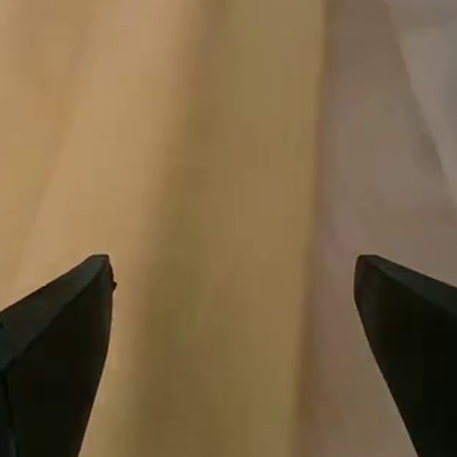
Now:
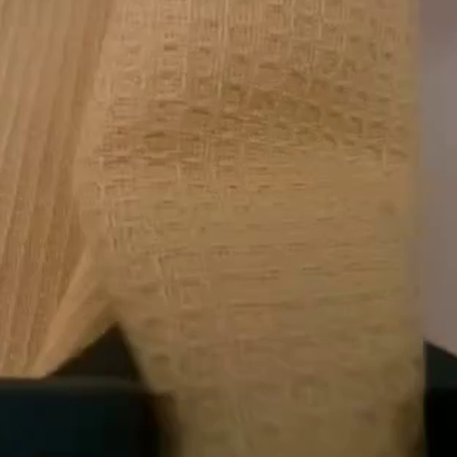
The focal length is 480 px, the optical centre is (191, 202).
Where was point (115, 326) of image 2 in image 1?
on the gripper
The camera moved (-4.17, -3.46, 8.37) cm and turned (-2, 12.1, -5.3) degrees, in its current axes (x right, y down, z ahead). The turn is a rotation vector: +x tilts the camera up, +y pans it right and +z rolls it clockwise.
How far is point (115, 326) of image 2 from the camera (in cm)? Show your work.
Same point in image 1: it moves with the camera, so can't triangulate
Estimated depth ≈ 7.2 cm
